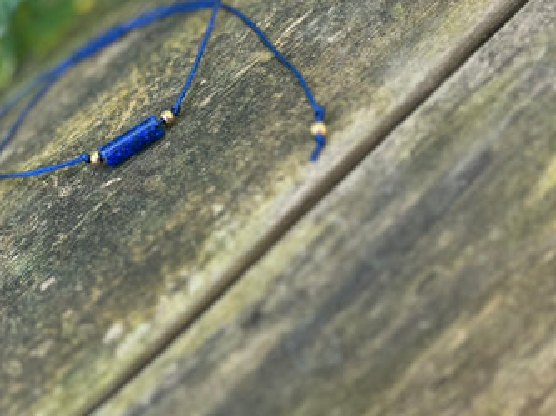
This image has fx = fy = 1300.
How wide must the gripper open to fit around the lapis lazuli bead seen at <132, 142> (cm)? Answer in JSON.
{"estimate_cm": 0.5}
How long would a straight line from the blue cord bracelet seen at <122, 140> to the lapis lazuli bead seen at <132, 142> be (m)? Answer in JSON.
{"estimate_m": 0.002}
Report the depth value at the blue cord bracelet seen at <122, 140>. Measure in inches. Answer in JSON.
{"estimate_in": 9.9}
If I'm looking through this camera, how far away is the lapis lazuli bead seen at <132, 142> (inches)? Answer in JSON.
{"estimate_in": 9.8}
